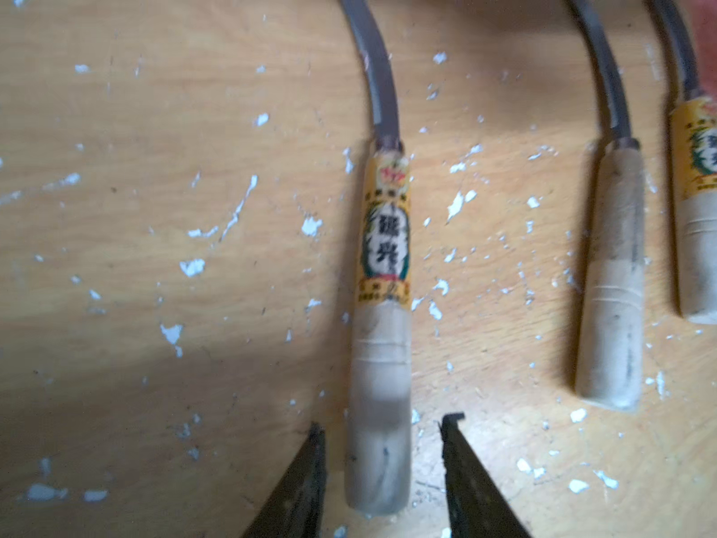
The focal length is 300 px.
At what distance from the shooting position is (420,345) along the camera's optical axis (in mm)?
134

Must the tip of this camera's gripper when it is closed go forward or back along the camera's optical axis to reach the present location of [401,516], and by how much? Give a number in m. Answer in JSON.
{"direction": "forward", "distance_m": 0.026}

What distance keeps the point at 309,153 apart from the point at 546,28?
0.169 meters

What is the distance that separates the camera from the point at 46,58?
0.134 meters

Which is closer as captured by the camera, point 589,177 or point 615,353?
point 615,353

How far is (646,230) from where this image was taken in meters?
0.166

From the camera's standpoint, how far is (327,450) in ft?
0.399

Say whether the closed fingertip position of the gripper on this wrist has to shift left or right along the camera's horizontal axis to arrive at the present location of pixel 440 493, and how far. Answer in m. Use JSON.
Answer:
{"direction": "right", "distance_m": 0.028}

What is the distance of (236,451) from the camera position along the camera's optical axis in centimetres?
11.7

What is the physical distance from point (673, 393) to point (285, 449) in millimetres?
199

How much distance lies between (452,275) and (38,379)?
0.538 ft

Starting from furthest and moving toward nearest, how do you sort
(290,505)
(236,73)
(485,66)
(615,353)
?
(485,66) > (236,73) > (615,353) > (290,505)

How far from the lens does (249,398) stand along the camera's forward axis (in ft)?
0.398

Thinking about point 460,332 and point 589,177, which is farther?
point 589,177

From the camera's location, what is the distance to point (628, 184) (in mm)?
145

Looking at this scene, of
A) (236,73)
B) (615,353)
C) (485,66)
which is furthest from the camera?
(485,66)

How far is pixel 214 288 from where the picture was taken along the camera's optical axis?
0.127 m

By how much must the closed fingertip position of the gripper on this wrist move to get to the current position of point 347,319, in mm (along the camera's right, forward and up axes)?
(-11, 37, 31)

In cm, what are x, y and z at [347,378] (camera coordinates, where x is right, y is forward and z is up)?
(-0.4, 12.7, -4.3)

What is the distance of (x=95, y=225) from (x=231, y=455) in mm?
99

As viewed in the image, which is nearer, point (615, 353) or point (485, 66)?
point (615, 353)

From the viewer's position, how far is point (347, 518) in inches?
4.64

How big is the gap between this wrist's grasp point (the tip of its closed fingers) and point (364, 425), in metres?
0.014

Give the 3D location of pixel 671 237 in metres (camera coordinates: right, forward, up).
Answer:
(0.188, 0.167, 0.018)

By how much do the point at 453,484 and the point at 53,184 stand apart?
173mm

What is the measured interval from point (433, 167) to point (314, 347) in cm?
10.0

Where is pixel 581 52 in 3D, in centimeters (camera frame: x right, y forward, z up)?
(14.1, 18.1, 12.8)
